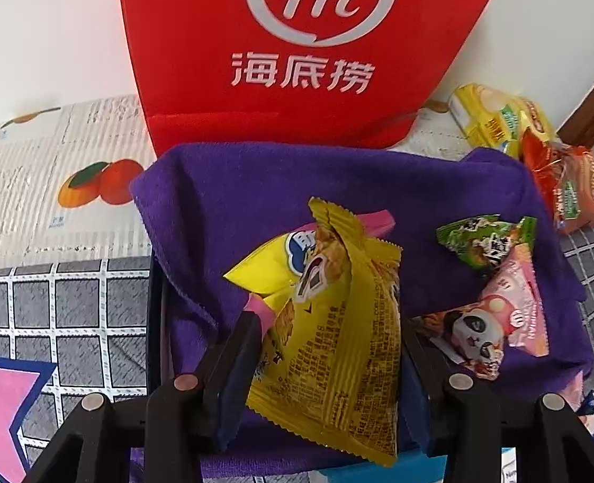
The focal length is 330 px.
**Question:** Tell me if pixel 114,368 is beyond 24 cm from the camera.
**Answer:** No.

**Question:** Figure out whether pixel 233,113 or pixel 494,285 is nearer the camera.
**Answer:** Pixel 494,285 is closest.

**Question:** Which lies at the greater depth: pixel 203,297 or pixel 271,273?
**Answer:** Pixel 203,297 is the more distant one.

**Question:** How far does pixel 182,278 lie from the point of view of this shot? Use centimetres.
**Answer:** Depth: 18.5 cm.

